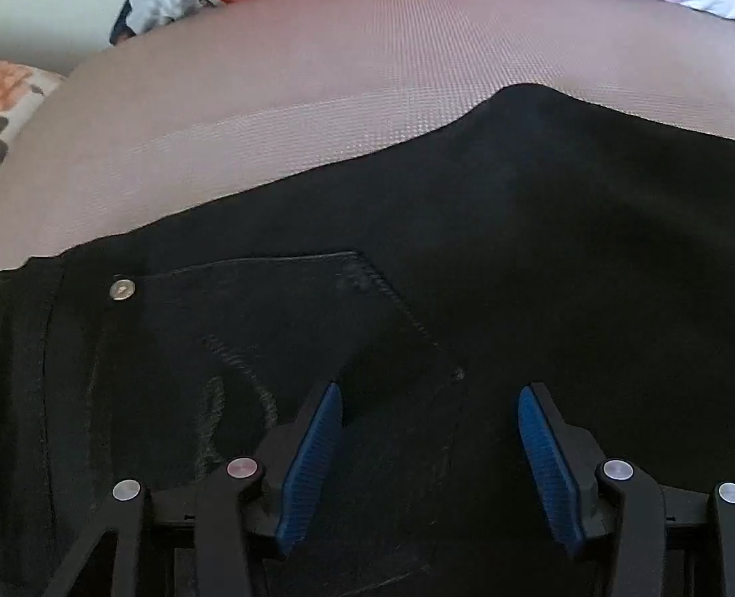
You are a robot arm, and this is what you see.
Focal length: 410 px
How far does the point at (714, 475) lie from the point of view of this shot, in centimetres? About 9.9 centimetres
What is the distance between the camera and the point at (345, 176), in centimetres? About 19.5 centimetres
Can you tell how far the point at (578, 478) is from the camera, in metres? About 0.072 metres
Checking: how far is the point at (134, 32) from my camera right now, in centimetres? About 39.3 centimetres
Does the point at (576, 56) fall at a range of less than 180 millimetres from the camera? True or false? False
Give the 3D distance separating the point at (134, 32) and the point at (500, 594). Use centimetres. About 63.2 centimetres
